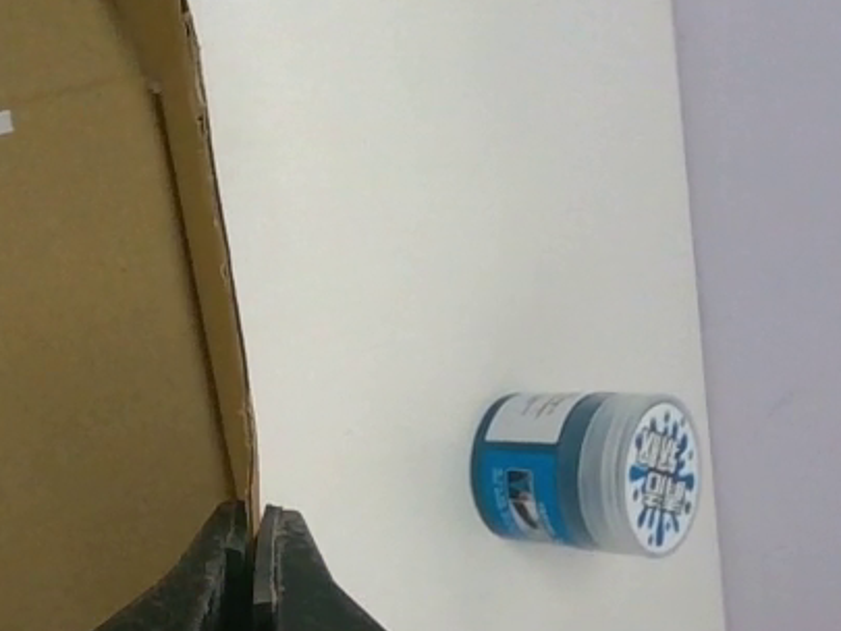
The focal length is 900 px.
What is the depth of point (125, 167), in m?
0.185
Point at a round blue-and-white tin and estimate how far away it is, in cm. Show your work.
Pixel: (586, 472)
Edges: (472, 466), (700, 478)
Span in pixels = sqrt((700 - 472)**2 + (478 - 466)**2) = 228 px
Physical span ~ 9.0 cm
Depth = focal length * physical span / span in pixels = 900 * 9.0 / 228 = 35.5 cm
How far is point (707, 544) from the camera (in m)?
0.514
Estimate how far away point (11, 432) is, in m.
0.196
